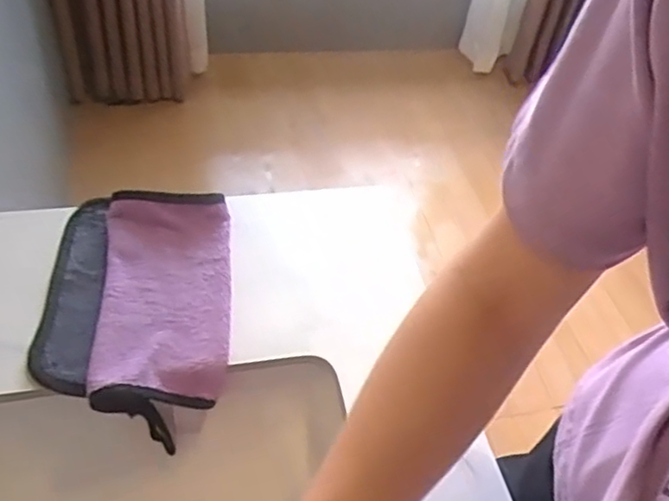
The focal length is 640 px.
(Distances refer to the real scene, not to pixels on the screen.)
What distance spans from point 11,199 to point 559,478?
195.1 cm

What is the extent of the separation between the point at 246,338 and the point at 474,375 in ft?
5.309

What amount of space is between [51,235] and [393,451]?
36.1 centimetres

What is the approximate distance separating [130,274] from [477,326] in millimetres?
297

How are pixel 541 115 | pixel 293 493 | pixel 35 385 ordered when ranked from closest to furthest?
pixel 541 115, pixel 35 385, pixel 293 493

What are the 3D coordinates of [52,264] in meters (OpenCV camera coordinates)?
(-0.227, 0.012, 0.520)

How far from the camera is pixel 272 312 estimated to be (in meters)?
1.908

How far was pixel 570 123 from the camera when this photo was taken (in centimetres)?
25.5

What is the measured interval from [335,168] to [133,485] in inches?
64.90

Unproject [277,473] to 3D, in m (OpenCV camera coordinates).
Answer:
(-0.043, 0.169, 0.485)

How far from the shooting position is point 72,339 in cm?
46.7

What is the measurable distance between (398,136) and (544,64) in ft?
2.084

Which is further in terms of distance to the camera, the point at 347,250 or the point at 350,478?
the point at 347,250

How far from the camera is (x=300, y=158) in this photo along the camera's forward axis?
2.028 m

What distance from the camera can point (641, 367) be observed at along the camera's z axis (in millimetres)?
393

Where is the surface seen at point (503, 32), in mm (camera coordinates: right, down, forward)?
(580, -748, 2193)

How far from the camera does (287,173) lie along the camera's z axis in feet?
6.613

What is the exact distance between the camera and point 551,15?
2202mm

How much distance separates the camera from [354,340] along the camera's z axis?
6.928 ft

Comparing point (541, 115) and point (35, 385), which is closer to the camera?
point (541, 115)

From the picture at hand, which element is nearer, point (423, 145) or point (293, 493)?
point (293, 493)

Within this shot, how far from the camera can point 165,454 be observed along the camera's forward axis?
18.58 inches

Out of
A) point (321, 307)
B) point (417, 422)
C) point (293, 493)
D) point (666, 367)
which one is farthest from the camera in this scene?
point (321, 307)
